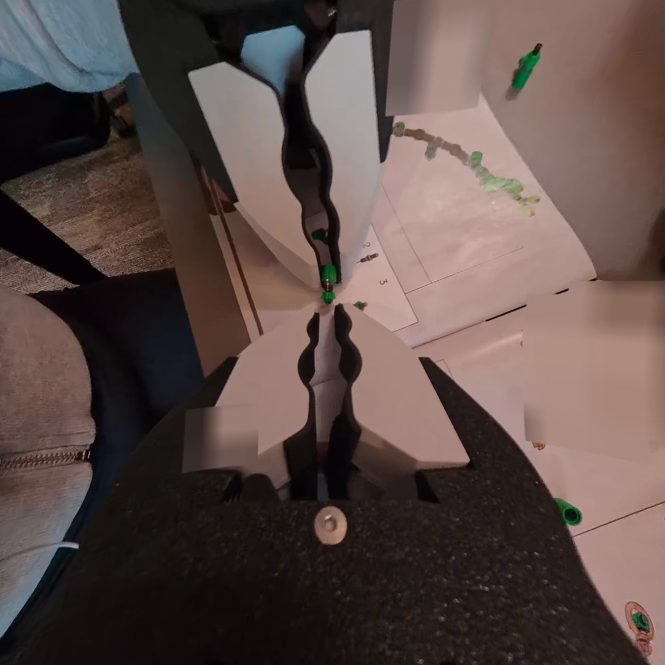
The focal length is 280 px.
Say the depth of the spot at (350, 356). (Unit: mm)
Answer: 98 millimetres
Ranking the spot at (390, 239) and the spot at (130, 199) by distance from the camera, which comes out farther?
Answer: The spot at (130, 199)
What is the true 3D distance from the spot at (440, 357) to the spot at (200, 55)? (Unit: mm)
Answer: 149 millimetres
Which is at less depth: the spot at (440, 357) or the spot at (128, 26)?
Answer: The spot at (128, 26)
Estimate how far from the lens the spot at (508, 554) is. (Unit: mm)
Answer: 46 millimetres
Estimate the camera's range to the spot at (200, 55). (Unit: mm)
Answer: 91 millimetres
